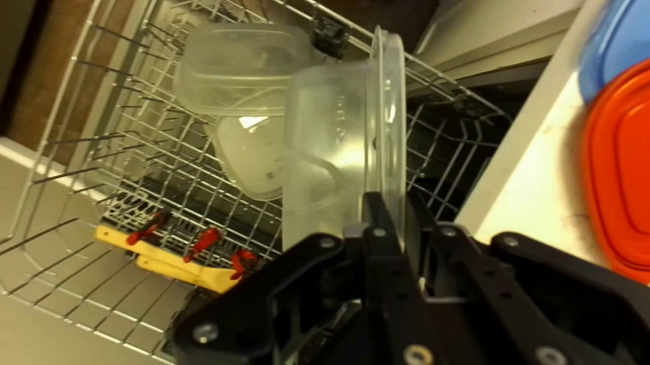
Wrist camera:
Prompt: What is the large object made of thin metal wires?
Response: A dish rack

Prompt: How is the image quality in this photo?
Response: The photo is somewhat soft and grainy, with bright glare in places and dark areas elsewhere.

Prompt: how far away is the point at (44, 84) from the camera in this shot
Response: Approx. 112.1 centimetres

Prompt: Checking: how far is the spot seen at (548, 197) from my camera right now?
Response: Approx. 26.7 centimetres

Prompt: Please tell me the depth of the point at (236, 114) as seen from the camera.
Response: Approx. 52.1 centimetres

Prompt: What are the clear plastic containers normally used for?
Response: Storing food

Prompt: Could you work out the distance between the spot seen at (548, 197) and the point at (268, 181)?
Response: Approx. 35.8 centimetres

